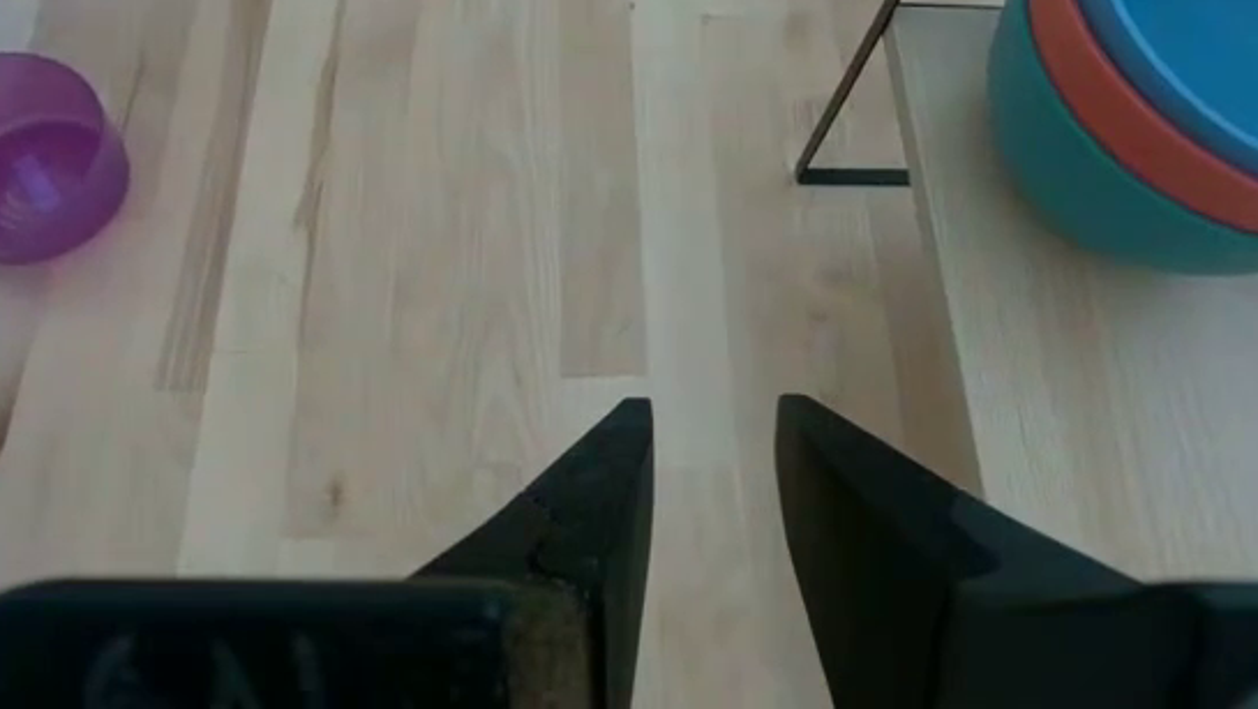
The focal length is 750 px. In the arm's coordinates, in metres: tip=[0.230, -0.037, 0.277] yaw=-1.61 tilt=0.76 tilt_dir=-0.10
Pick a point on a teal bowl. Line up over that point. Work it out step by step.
Teal bowl: pixel (1092, 202)
Where the gripper would land: (628, 560)
Offset right in the image ≈ 0.138 m
Offset up in the image ≈ 0.094 m
Image right, in the arm's axes = (cos(yaw), sin(yaw)) = (cos(-1.61), sin(-1.61)) = (-0.039, -0.999)
Image up, in the arm's axes = (-sin(yaw), cos(yaw)) = (0.999, -0.039)
Move = offset right · image right + offset up · image up = 0.138 · (-0.039, -0.999) + 0.094 · (0.999, -0.039) = (0.089, -0.142) m
Goal = tip + move = (0.230, -0.037) + (0.089, -0.142) = (0.319, -0.179) m
Length of the move = √(0.089² + (-0.142)²) = 0.168 m
Lined up already (within 0.02 m)? 0.168 ≥ 0.02, so no
